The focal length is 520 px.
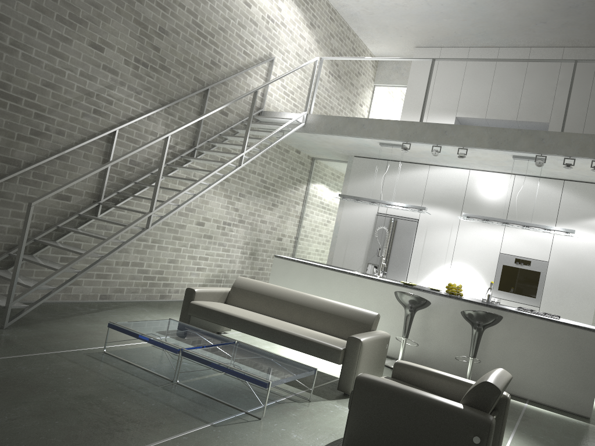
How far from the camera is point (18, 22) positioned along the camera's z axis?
506 centimetres

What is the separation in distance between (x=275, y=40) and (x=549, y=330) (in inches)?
243

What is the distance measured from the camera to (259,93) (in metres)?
8.68

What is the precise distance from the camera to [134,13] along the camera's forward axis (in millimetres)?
6219

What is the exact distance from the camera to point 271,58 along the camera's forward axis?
342 inches

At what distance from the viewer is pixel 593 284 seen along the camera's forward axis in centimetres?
745

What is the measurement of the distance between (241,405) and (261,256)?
5818 millimetres

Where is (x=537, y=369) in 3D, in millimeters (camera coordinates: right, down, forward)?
(2779, 1701, 5974)

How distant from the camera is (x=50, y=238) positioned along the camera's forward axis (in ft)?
18.9

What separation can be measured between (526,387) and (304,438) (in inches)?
146

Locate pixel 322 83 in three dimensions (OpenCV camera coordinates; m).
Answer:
(0.50, -2.83, 10.48)

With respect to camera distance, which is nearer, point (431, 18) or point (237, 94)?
point (237, 94)

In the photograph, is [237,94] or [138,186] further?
[237,94]

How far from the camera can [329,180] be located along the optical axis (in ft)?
34.1

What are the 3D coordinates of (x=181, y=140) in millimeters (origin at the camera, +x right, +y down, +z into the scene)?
(-1636, -1168, 7270)

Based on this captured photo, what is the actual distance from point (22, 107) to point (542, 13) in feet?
27.4

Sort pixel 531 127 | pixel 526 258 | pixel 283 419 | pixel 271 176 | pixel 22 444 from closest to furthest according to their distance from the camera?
pixel 22 444
pixel 283 419
pixel 526 258
pixel 271 176
pixel 531 127

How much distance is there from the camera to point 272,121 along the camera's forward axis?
28.1 ft

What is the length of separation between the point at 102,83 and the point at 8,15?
3.99ft

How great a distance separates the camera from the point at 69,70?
5.61 meters

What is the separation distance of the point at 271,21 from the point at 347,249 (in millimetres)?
4140

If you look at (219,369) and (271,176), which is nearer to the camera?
(219,369)

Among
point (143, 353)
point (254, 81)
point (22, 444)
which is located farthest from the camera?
point (254, 81)
